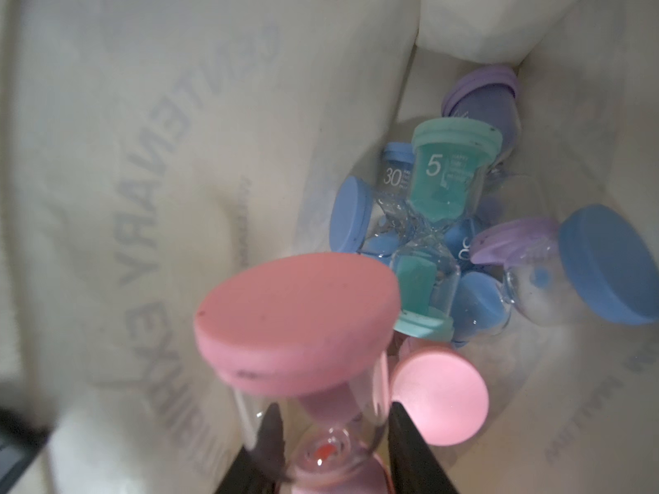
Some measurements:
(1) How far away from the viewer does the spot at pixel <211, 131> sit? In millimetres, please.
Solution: 105 millimetres
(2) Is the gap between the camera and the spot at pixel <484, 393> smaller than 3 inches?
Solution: No
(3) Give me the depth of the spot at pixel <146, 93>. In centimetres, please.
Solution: 7.8 centimetres
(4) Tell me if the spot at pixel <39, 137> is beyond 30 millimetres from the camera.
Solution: Yes
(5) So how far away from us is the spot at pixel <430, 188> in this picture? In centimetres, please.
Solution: 15.0 centimetres
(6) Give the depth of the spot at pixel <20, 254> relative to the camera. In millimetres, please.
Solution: 62 millimetres
